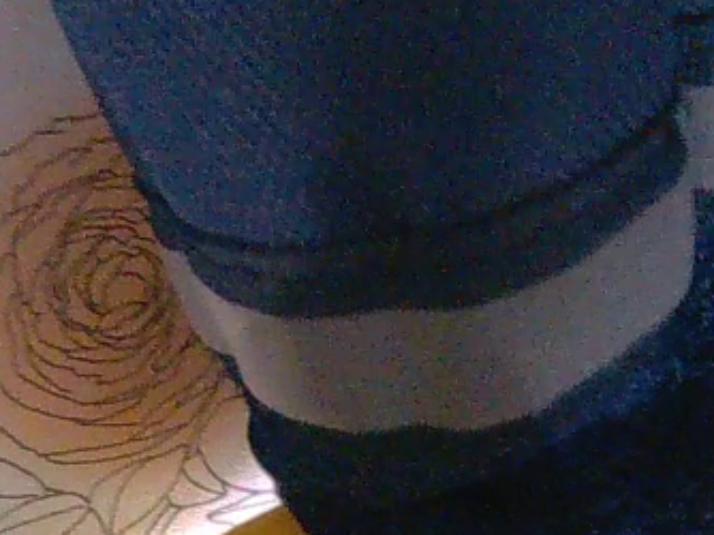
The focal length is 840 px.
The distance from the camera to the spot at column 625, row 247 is 64 millimetres.
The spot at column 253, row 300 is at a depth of 65 millimetres.
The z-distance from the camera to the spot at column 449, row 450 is 70 millimetres.
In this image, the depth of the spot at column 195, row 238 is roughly 64 millimetres.
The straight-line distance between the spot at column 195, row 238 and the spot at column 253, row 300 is 7 millimetres.
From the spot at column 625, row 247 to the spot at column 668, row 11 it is 17 millimetres.
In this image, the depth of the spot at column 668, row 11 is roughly 60 millimetres.
